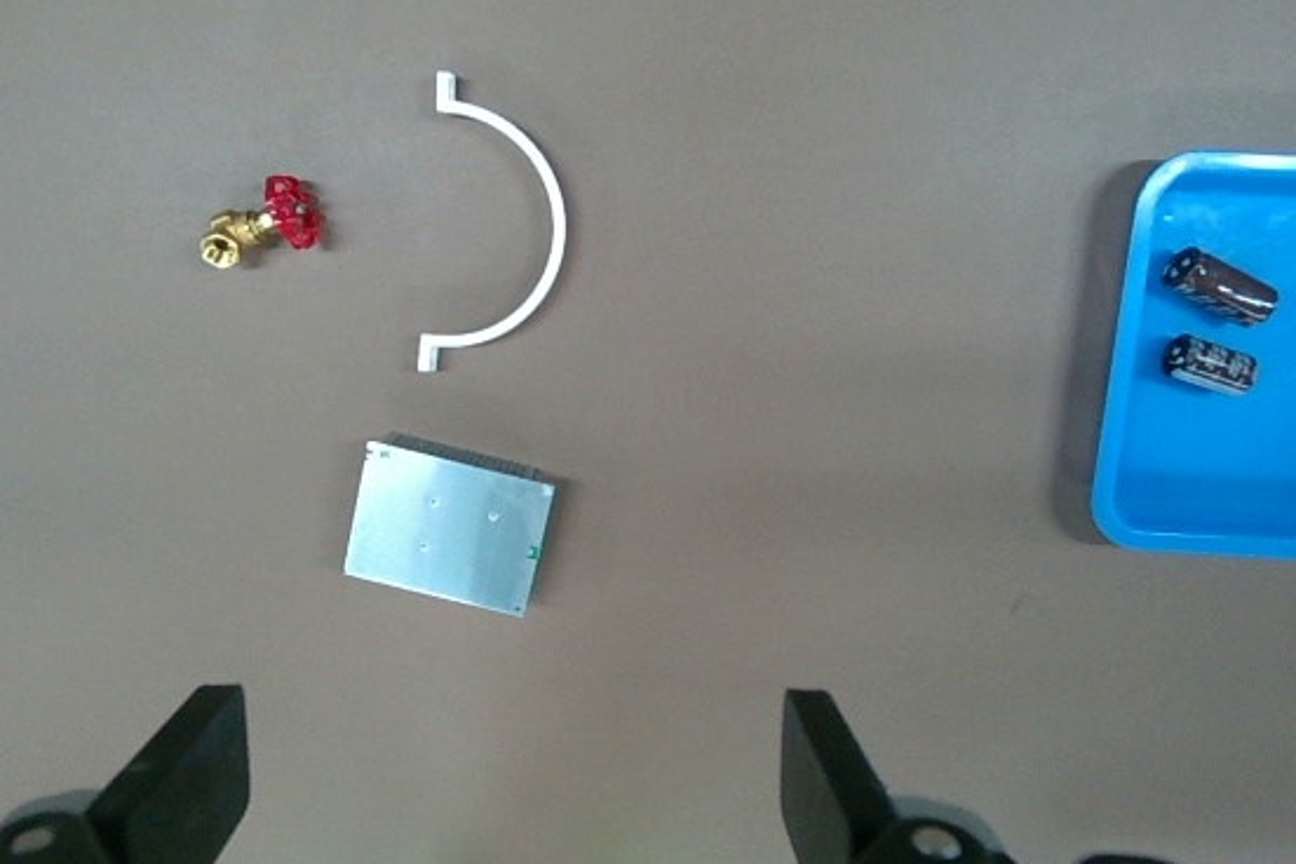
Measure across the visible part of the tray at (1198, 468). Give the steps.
Actual size ~ 26.3 cm
Opposite edges: (1202, 153), (1202, 552)
Apparent size = 552 - 153 = 399 px
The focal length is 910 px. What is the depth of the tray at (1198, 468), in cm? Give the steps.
Distance from the camera = focal length * actual size / apparent size = 910 * 26.3 / 399 = 60.0 cm
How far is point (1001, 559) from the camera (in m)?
0.65
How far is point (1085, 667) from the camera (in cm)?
66.0
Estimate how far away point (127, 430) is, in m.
0.66
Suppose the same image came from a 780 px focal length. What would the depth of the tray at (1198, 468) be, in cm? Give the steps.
Distance from the camera = focal length * actual size / apparent size = 780 * 26.3 / 399 = 51.4 cm
